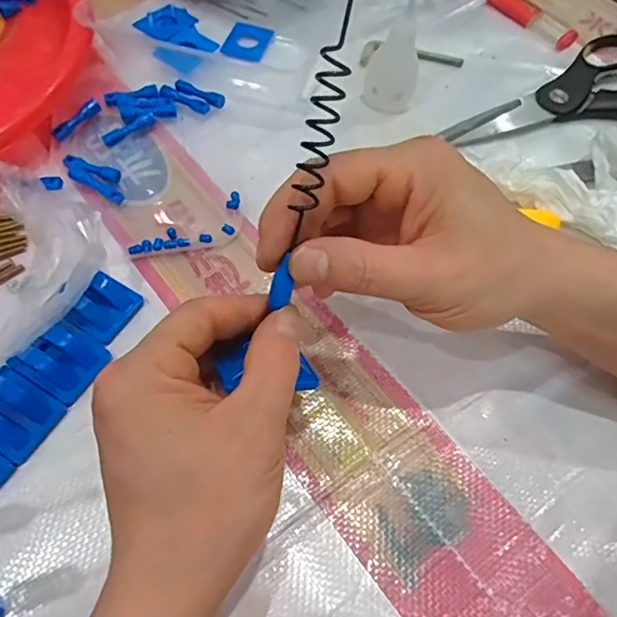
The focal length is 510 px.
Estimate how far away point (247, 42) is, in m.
0.397
